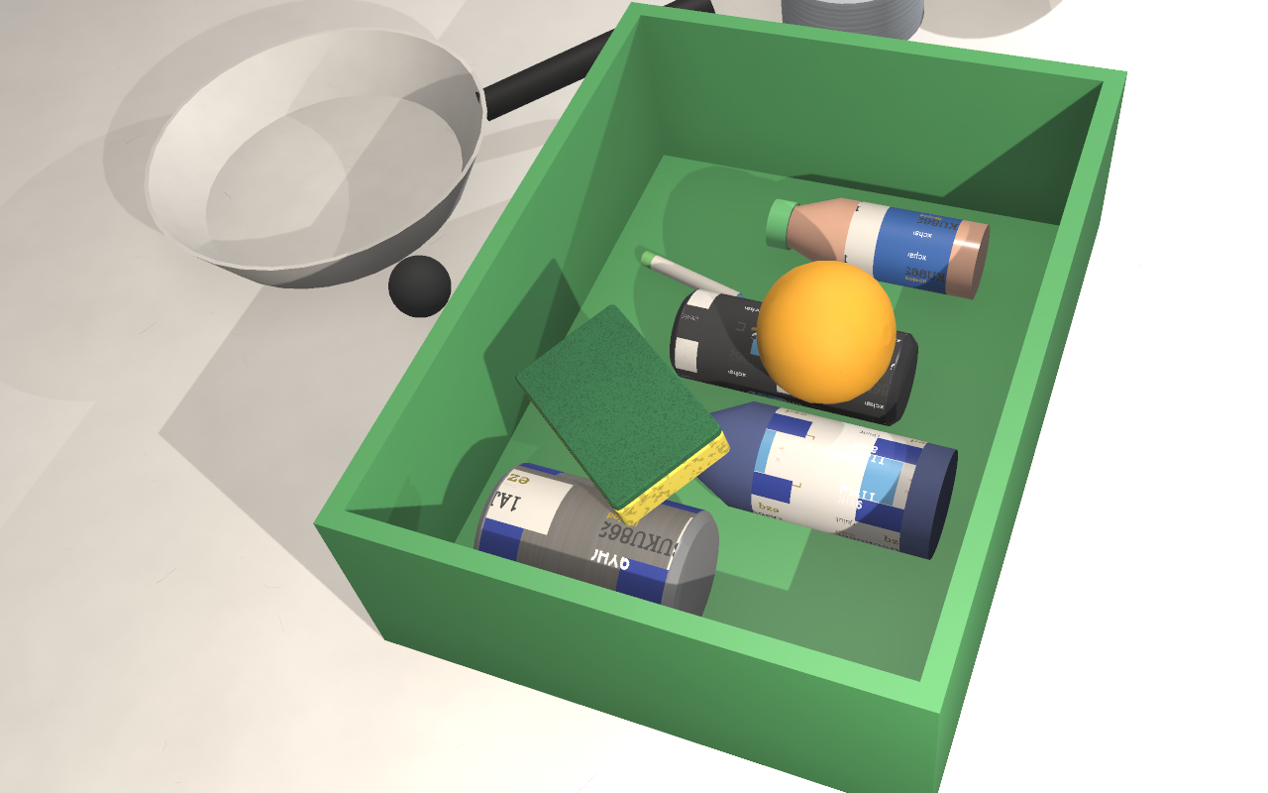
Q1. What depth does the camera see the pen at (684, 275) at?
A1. Around 0.858 m

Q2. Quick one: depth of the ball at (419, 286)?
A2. Around 0.854 m

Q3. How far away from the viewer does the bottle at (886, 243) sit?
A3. Around 0.809 m

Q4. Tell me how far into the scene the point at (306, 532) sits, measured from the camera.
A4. Around 0.794 m

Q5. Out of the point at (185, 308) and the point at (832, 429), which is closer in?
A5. The point at (832, 429)

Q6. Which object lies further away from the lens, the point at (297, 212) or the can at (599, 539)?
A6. The point at (297, 212)

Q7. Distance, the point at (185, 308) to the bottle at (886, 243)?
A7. Around 0.464 m

